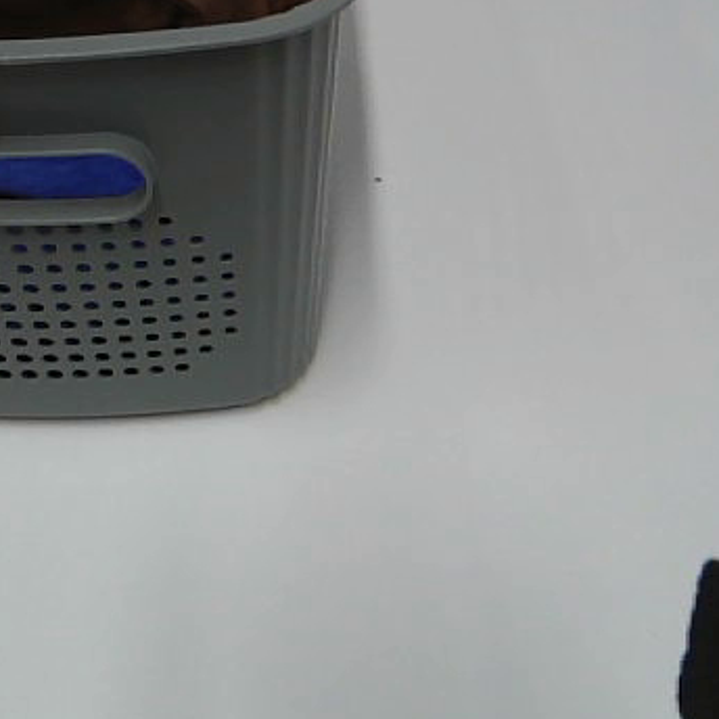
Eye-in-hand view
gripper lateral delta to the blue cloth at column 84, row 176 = Left by 0.06m.
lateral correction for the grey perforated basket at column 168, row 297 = Left.
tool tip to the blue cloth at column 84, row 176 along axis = 0.24m.
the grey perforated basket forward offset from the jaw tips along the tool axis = 0.27m.
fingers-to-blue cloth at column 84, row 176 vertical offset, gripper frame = Up by 0.01m.
